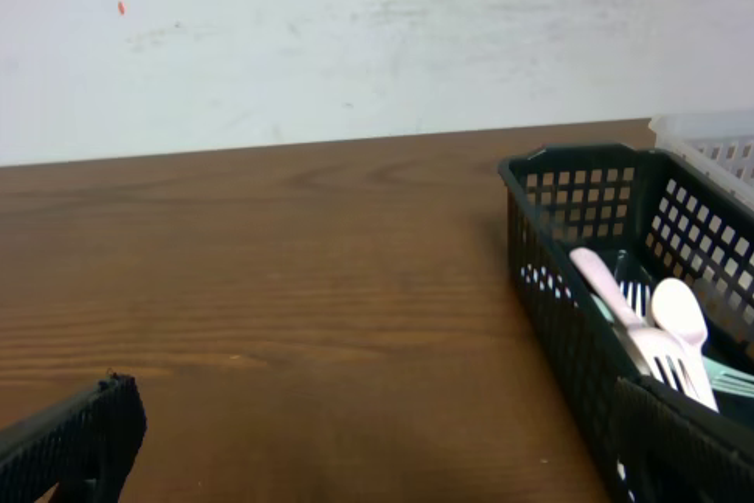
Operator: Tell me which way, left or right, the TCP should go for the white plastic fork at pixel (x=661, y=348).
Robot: Looks like right.
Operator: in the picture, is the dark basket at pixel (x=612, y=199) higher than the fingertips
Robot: Yes.
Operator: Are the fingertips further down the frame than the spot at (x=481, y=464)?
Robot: No.
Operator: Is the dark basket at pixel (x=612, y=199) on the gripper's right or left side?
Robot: For the dark basket at pixel (x=612, y=199), it's right.
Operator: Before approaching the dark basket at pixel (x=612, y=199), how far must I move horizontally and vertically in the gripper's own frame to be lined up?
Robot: The gripper should go 0.18 m right and 0.08 m down.
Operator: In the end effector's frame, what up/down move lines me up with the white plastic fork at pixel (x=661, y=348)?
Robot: It's 0.11 m down in the gripper's frame.
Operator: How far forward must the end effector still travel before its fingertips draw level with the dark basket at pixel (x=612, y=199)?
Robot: Estimated 0.27 m.
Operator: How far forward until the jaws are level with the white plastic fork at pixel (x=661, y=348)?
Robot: 0.14 m.
